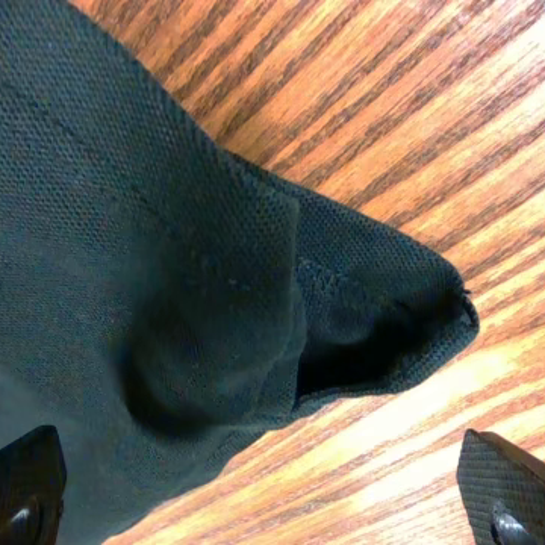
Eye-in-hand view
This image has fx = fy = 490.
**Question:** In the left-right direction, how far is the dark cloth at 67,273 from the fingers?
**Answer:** 39mm to the left

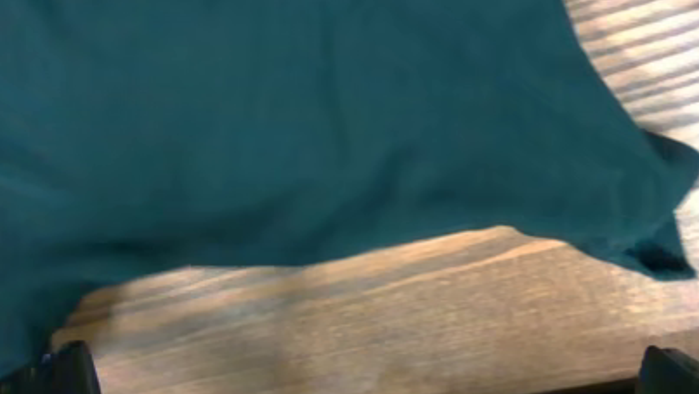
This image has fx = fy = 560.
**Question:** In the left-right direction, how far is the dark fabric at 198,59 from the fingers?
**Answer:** 96mm to the left

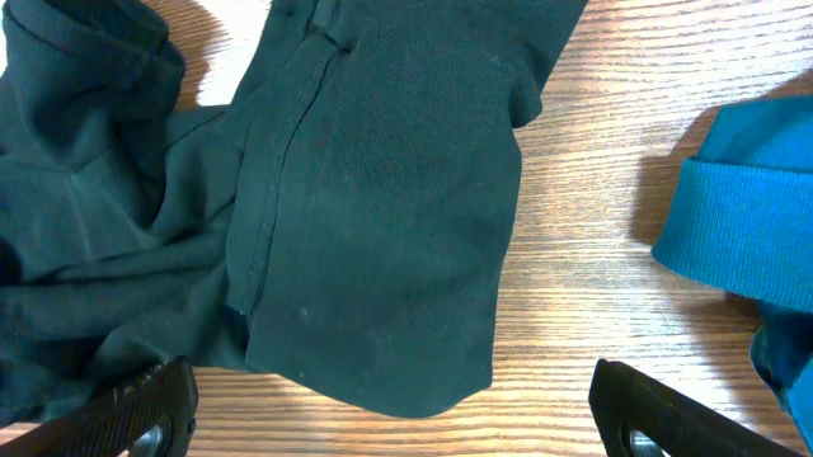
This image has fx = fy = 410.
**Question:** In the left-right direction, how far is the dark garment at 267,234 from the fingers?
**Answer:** 65mm to the left

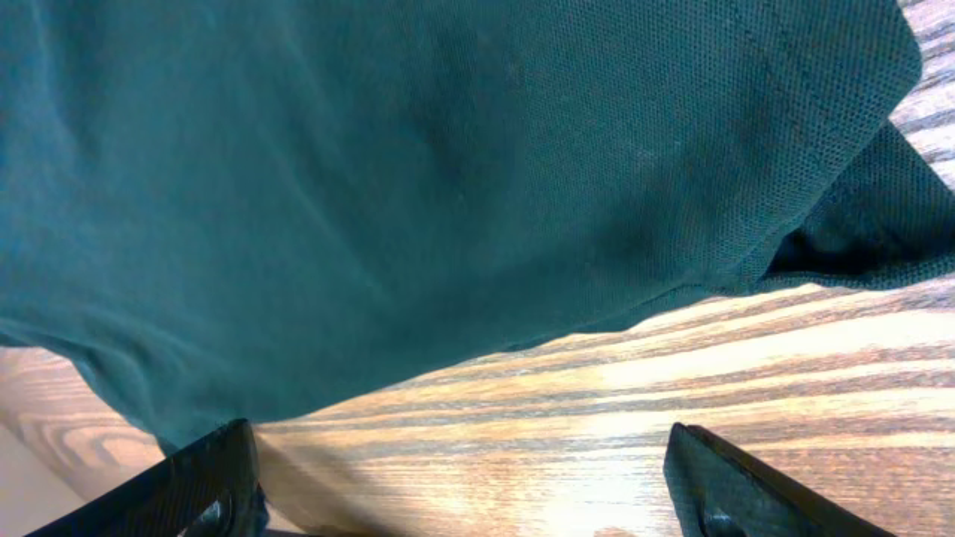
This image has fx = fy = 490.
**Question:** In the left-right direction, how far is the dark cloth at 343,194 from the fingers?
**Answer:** 48mm to the left

